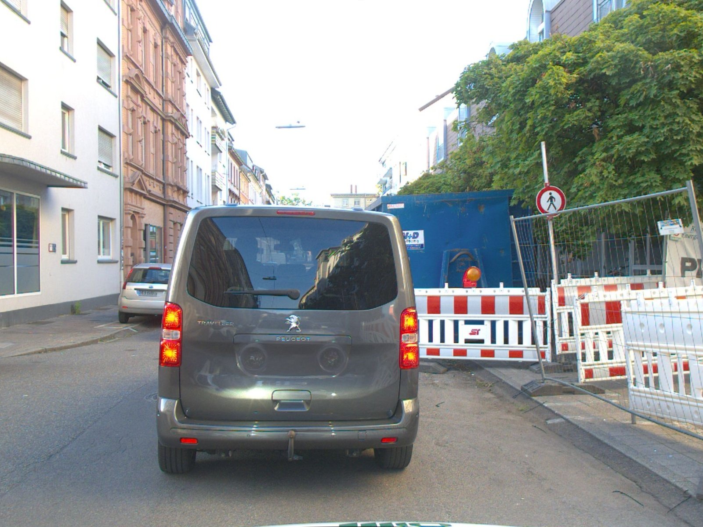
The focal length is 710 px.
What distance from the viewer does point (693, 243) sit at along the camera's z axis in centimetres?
970

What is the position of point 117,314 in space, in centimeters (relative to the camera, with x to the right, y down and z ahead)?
(-674, 140, 2050)

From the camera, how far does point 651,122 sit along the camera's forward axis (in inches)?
352

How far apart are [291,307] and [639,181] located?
606 centimetres

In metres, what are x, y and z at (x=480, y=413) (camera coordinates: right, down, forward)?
(1.34, 1.49, 7.42)

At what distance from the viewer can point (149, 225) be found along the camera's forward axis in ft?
98.7

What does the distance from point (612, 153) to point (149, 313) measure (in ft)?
38.5

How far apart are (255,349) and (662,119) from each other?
6607mm

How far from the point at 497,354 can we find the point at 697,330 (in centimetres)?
432

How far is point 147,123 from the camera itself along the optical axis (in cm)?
3015

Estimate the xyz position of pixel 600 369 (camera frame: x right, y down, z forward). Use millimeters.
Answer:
(2889, 1170, 8210)

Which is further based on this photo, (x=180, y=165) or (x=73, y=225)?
(x=180, y=165)

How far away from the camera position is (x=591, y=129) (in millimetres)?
11456

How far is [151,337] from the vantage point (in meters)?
15.0

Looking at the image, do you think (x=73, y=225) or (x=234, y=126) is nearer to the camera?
(x=73, y=225)

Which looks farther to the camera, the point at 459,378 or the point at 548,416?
the point at 459,378

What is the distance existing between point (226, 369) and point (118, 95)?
2300cm

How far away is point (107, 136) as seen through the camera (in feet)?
80.8

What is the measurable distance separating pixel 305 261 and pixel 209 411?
113 centimetres

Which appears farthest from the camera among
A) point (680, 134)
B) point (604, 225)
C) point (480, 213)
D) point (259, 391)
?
point (604, 225)

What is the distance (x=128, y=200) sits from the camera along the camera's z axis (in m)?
26.1

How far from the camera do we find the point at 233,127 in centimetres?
5933

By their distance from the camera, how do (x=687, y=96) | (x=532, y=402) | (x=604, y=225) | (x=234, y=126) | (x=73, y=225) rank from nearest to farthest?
(x=532, y=402), (x=687, y=96), (x=604, y=225), (x=73, y=225), (x=234, y=126)
